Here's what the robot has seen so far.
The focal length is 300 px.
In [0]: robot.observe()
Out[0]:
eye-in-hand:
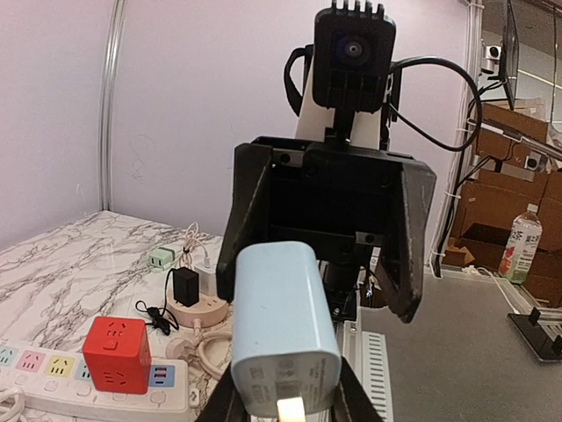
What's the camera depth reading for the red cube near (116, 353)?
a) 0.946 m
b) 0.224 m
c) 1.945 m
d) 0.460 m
b) 0.224 m
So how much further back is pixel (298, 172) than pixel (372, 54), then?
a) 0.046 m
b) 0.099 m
a) 0.046 m
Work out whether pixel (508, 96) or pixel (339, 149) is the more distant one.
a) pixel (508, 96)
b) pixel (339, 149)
a) pixel (508, 96)
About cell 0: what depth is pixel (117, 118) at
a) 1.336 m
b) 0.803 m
b) 0.803 m
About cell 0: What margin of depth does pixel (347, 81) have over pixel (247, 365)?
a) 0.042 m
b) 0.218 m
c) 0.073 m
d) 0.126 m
c) 0.073 m
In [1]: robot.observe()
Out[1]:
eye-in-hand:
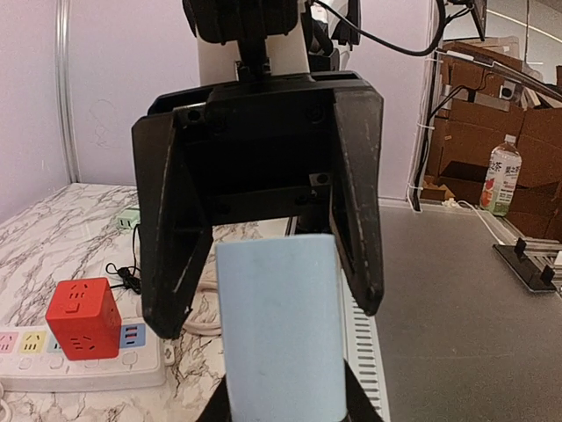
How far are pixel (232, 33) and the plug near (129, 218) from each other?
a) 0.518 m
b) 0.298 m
a) 0.518 m
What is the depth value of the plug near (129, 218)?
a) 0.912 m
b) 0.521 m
b) 0.521 m
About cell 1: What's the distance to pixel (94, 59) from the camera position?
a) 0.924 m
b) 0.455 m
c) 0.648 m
c) 0.648 m
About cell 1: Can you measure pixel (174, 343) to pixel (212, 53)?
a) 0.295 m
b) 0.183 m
a) 0.295 m
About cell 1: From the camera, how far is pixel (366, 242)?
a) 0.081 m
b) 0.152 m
a) 0.081 m
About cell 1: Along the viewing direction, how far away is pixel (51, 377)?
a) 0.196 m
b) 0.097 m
a) 0.196 m
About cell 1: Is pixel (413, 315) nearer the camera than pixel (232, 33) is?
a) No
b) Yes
a) No
